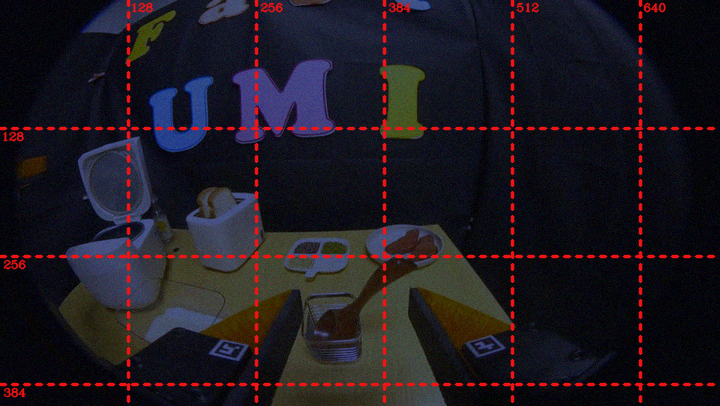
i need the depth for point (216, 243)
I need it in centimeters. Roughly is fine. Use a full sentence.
In camera coordinates, point (216, 243) has a depth of 46 cm.
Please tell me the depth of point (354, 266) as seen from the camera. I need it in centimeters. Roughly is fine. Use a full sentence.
By my estimate, point (354, 266) is 53 cm from the camera.
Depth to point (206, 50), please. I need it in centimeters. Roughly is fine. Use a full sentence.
In camera coordinates, point (206, 50) has a depth of 52 cm.
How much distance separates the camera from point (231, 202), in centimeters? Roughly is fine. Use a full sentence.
Point (231, 202) appears at a camera distance of 53 cm.
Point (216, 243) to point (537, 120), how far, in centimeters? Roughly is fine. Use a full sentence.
As the crow flies, point (216, 243) to point (537, 120) is 102 cm.
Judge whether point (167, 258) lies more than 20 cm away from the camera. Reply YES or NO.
YES
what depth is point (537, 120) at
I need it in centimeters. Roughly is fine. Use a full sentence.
The z-distance from the camera to point (537, 120) is 53 cm.
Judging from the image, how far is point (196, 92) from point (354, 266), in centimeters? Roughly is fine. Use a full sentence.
From point (196, 92) to point (354, 266) it is 88 cm.
